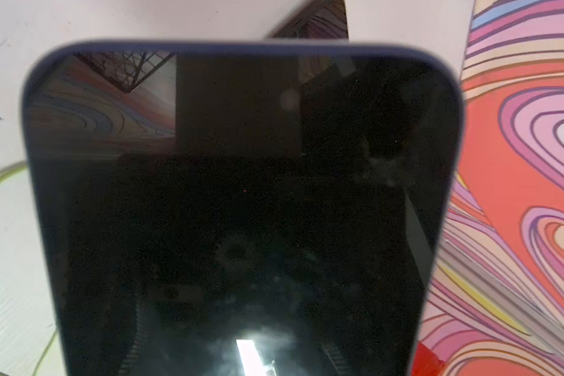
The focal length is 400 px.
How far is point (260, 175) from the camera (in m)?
0.069
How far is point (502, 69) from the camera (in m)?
0.450
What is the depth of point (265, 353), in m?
0.082
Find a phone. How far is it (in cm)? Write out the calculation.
Pixel: (240, 174)
Opposite edges: (52, 291), (425, 291)
Size in pixels = 425 - 52 = 373 px
Physical size ≈ 7.0 cm
Distance = focal length × physical size / size in pixels = 400 × 7.0 / 373 = 7.5 cm
